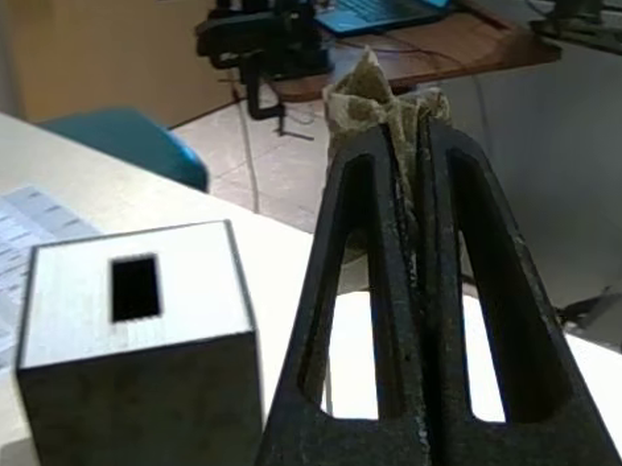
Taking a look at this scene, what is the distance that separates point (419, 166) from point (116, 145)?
5.207ft

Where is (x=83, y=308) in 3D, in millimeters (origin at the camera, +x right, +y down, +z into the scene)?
(-138, 45, 516)

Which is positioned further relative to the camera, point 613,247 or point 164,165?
point 613,247

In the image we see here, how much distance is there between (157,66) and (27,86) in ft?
1.641

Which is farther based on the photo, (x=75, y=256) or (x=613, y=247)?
(x=613, y=247)

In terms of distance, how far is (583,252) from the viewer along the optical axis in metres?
1.776

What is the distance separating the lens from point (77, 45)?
2658 mm

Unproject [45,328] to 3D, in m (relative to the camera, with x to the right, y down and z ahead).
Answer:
(-0.156, 0.055, 0.502)

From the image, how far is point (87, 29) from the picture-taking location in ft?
8.770

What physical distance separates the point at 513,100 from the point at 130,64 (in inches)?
60.46

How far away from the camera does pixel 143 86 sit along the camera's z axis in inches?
114.50

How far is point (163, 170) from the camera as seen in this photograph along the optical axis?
154.5cm

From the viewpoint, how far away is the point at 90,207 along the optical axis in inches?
36.64

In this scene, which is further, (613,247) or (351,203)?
(613,247)

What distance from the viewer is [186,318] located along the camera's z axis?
0.499 metres

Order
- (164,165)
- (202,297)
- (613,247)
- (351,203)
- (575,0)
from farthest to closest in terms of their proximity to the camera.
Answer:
(613,247), (164,165), (575,0), (202,297), (351,203)

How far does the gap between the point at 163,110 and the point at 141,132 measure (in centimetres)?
135.2

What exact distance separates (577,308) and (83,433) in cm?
141.4

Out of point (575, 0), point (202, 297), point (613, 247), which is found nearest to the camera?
point (202, 297)

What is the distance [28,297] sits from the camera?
531 mm

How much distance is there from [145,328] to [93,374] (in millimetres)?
39

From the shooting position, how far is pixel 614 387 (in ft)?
2.122

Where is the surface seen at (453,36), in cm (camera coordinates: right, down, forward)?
(25.3, -35.3, 149.1)
